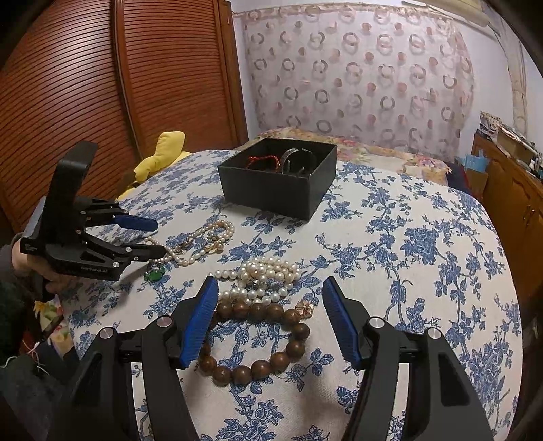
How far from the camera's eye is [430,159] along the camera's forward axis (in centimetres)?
100.8

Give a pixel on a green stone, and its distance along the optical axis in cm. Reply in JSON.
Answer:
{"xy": [154, 273], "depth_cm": 19.4}

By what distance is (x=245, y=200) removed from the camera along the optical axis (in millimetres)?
277

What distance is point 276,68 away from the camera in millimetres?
1693

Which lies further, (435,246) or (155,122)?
(155,122)

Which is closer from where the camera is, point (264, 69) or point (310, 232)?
point (310, 232)

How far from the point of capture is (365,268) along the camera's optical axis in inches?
7.22

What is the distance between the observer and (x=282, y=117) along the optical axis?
204.5 centimetres

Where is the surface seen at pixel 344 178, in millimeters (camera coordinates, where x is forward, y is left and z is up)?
(319, -121, 81)

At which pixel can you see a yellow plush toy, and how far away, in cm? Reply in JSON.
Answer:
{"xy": [160, 153], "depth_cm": 62.0}

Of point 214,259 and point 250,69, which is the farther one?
point 250,69

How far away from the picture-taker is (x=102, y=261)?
0.477 ft

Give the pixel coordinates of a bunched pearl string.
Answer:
(268, 275)

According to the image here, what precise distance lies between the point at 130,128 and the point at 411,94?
2.137m

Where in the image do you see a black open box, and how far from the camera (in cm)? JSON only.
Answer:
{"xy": [278, 181], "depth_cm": 22.9}

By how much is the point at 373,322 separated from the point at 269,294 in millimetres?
112

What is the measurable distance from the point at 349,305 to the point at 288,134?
4.725ft

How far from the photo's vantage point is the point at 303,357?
0.425 feet

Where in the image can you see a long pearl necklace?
(197, 244)

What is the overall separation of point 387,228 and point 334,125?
200.8cm

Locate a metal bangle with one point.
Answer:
[292, 158]

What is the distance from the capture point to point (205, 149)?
3.799 feet

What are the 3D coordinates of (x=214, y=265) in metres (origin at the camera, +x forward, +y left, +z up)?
(0.208, 0.058, -0.038)
